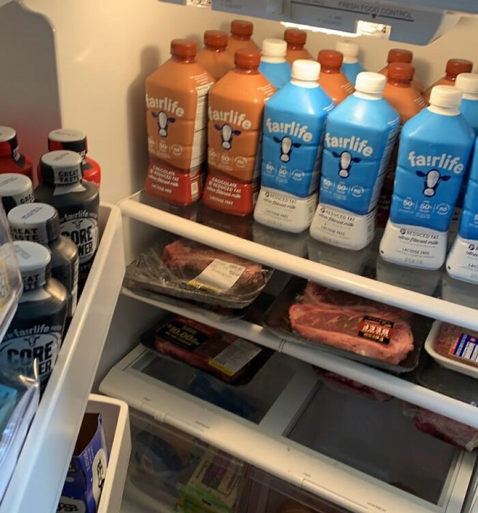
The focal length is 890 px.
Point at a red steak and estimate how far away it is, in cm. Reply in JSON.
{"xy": [354, 330], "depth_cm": 125.5}
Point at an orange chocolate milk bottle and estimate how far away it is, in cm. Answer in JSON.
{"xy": [177, 125], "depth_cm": 131.3}
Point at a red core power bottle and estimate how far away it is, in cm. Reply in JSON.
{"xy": [76, 146], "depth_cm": 106.7}
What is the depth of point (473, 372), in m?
1.208
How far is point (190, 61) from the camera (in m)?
1.295
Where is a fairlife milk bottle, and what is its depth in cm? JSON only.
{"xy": [427, 181], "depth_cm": 117.7}
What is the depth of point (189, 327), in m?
1.532
